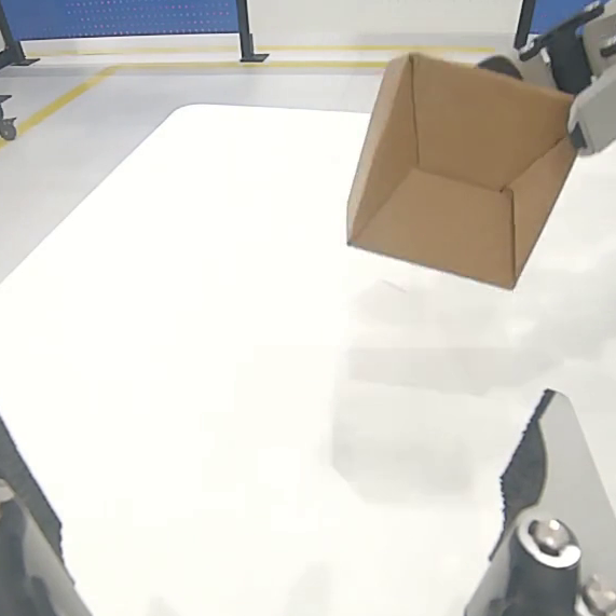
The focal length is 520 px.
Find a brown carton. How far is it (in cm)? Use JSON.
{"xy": [466, 172], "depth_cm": 21.9}
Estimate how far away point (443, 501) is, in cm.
25.1
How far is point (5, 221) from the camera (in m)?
1.734
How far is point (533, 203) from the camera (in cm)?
21.6
